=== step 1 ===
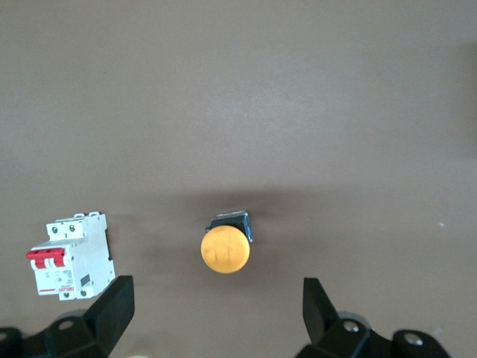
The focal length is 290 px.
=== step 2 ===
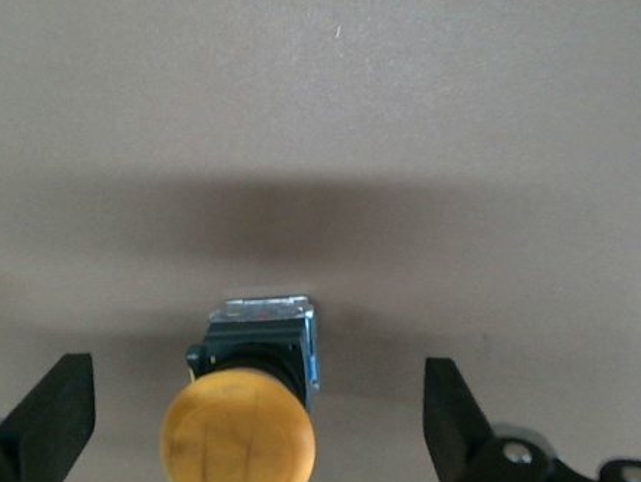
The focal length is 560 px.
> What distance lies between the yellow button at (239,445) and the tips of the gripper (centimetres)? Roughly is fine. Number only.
3
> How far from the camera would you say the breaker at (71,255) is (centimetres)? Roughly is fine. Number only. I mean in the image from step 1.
25
